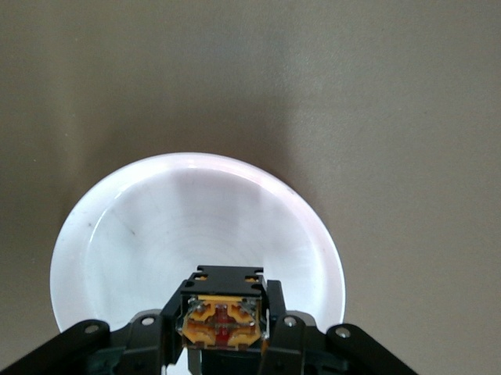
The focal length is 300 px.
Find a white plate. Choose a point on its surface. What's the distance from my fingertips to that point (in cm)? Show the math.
Where the fingertips would meet: at (232, 298), depth ≈ 16.4 cm
White plate: at (173, 212), depth ≈ 19.5 cm
Ahead = object depth - fingertip depth = 19.5 - 16.4 = 3.1 cm
Right of the fingertips ≈ -4.0 cm
Down from the fingertips ≈ -4.4 cm
Distance = sqrt(ahead^2 + right^2 + down^2) = sqrt(3.1^2 + (-4.0)^2 + (-4.4)^2) = 6.7 cm
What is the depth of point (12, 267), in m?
0.211
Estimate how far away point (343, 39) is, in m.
0.174
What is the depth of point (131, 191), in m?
0.190
